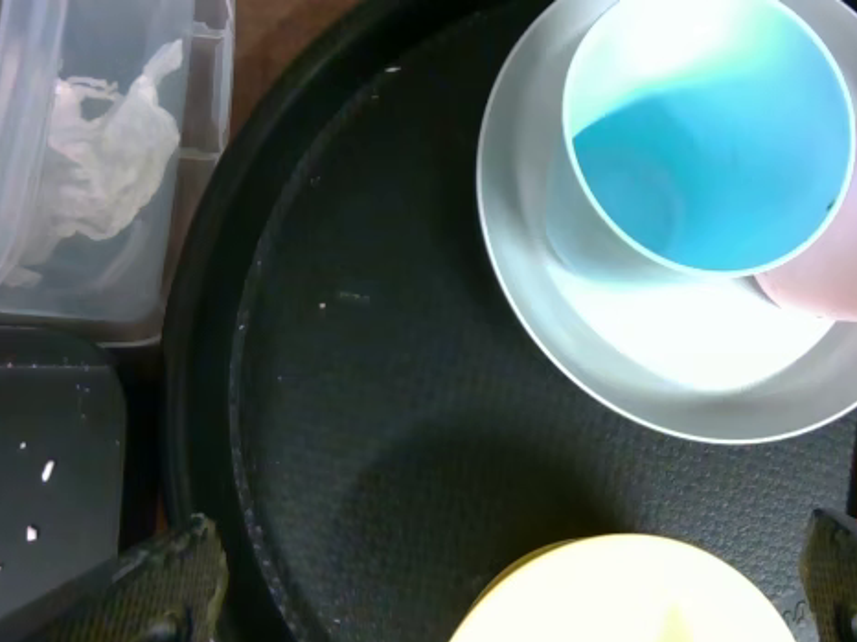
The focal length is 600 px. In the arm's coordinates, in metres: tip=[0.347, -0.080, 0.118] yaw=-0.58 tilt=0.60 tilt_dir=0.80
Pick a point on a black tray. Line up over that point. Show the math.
Black tray: pixel (392, 451)
Where the gripper would land: (468, 468)
Offset right in the picture ≈ -0.028 m
Offset up in the picture ≈ 0.006 m
Picture right, in the arm's axes = (cos(yaw), sin(yaw)) = (cos(-0.58), sin(-0.58)) = (0.836, -0.548)
Picture up, in the arm's axes = (-sin(yaw), cos(yaw)) = (0.548, 0.836)
Move = offset right * picture right + offset up * picture up = -0.028 * (0.836, -0.548) + 0.006 * (0.548, 0.836) = (-0.020, 0.020) m
New position = tip + move = (0.347, -0.080) + (-0.020, 0.020) = (0.327, -0.060) m
Distance to move = sqrt((-0.020)^2 + 0.020^2) = 0.028 m
Lined up before moving (within 0.02 m)? 0.028 >= 0.02, so no
